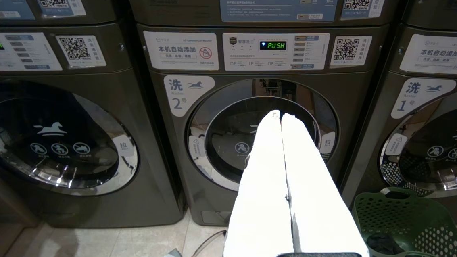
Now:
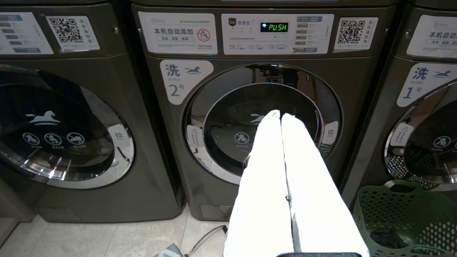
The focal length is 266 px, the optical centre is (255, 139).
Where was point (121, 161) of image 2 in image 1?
[125, 169]
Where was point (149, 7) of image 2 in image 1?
[154, 27]
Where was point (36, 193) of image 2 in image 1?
[42, 200]
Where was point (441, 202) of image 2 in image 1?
[435, 209]
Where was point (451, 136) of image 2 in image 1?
[444, 145]
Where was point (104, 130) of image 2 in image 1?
[109, 140]
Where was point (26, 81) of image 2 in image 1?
[35, 95]
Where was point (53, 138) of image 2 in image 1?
[60, 148]
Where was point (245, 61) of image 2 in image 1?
[245, 76]
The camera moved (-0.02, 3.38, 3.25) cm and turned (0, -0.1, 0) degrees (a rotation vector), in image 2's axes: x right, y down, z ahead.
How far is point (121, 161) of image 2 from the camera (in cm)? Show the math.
Match in image 1: (125, 169)
Lens distortion: small
With the camera's turn undone = (125, 169) rotated by (0, 0.1, 0) degrees = (126, 169)
Parallax in y = 169 − 161 = 8 px, too small to triangulate
Depth by eye ≈ 99.5 cm
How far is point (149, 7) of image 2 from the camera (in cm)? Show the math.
Match in image 1: (154, 27)
Lens distortion: small
With the camera's turn undone = (154, 27) rotated by (0, 0.1, 0) degrees = (155, 27)
Parallax in y = 27 − 7 = 20 px
Pixels from centre = 27 − 139 = -112 px
Depth = (focal length × move down − pixels from centre × move ahead) / parallax = (266 × 3.38 − (-112) × 3.25) / 20 = (899.08 − (-364)) / 20 = 1263.08 / 20 = 63.2 cm
